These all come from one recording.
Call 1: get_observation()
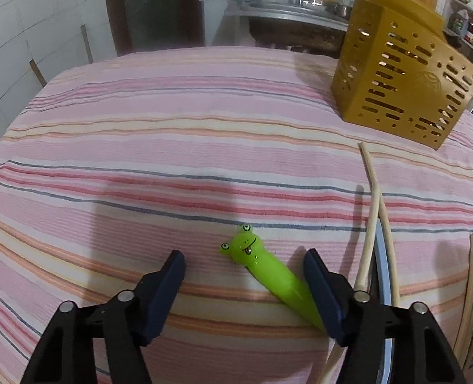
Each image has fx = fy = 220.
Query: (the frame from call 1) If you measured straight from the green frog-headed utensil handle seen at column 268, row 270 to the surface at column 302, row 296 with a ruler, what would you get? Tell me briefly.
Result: roughly 0.9 in
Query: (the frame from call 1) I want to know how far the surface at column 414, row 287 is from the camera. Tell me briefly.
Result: Around 4.0 in.
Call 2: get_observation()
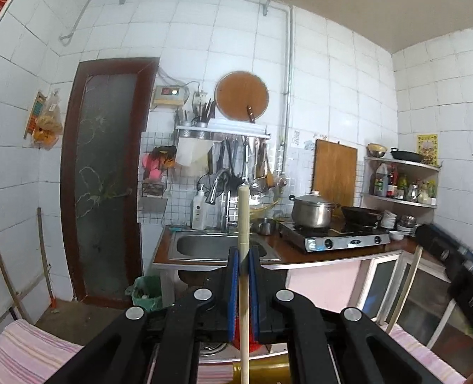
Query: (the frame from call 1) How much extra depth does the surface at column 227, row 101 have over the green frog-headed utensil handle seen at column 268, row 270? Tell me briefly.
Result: Looks like 3.7 in.
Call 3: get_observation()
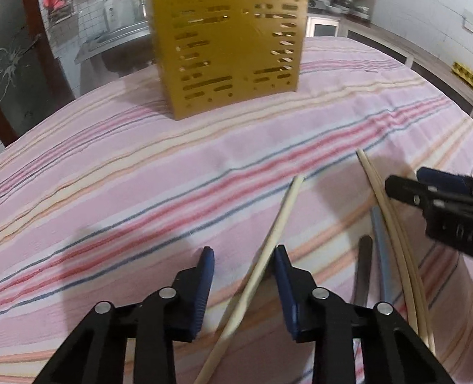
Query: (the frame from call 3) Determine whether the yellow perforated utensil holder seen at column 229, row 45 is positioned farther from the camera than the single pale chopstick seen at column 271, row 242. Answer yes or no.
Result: yes
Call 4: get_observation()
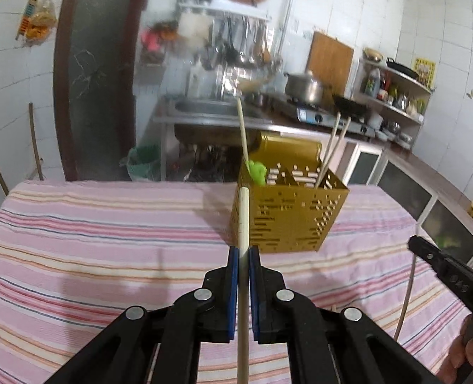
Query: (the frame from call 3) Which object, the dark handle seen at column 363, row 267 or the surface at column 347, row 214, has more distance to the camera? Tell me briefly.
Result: The surface at column 347, row 214, by depth.
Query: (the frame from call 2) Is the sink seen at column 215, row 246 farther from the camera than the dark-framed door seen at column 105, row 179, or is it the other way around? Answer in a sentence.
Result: The farther one is the dark-framed door.
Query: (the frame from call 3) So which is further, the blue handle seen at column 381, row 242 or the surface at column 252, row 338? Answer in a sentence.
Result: The blue handle seen at column 381, row 242 is the farther one.
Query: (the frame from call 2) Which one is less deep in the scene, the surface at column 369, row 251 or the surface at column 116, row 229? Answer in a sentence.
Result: The surface at column 369, row 251 is the nearer one.
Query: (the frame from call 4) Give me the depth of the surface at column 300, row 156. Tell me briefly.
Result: 13.1 in, roughly.
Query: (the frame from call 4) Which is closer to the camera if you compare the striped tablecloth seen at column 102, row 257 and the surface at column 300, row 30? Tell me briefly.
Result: The striped tablecloth seen at column 102, row 257, I think.
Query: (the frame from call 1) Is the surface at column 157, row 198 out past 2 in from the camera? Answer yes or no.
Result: yes
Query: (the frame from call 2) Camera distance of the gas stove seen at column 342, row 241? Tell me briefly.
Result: About 43.0 in from the camera.
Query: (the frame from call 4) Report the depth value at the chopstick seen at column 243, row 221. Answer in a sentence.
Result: The chopstick seen at column 243, row 221 sits about 5.2 in away.
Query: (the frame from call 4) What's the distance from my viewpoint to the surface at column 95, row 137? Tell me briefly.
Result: Close to 52.6 in.
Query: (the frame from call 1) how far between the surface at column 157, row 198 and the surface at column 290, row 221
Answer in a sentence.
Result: It comes to 3.4 in.
